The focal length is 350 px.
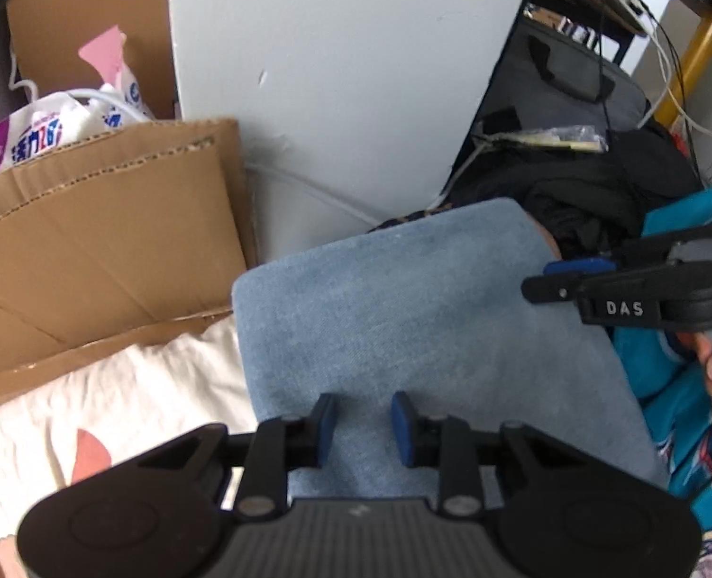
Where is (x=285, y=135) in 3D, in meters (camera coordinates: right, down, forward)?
(-0.054, -0.119, 0.246)

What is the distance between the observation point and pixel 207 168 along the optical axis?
0.645 feet

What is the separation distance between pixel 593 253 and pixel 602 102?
0.344 m

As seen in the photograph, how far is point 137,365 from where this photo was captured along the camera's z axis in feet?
0.889

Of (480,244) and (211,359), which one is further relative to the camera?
(211,359)

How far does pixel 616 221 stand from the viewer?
263 mm

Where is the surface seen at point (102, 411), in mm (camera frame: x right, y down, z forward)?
(-237, 108, 244)

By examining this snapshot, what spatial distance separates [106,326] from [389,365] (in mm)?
302

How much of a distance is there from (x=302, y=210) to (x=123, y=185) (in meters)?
0.162

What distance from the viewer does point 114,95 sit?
0.196 metres

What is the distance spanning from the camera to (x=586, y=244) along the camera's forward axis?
282 mm

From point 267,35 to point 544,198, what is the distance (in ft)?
0.919

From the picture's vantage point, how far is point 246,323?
0.159m

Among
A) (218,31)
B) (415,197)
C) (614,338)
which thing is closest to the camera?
(218,31)

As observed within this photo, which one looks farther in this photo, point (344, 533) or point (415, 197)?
point (415, 197)

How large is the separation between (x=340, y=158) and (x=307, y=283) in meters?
0.158

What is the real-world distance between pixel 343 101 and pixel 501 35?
0.148 meters

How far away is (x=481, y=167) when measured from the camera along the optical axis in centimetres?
41.3

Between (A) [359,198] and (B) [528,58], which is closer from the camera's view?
(A) [359,198]

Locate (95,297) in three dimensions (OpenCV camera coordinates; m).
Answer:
(-0.239, 0.003, 0.255)

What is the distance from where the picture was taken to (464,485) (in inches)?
2.41

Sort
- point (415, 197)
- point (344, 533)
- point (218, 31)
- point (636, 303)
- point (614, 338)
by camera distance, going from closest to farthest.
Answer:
1. point (344, 533)
2. point (636, 303)
3. point (218, 31)
4. point (614, 338)
5. point (415, 197)

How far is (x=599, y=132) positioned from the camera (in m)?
0.403
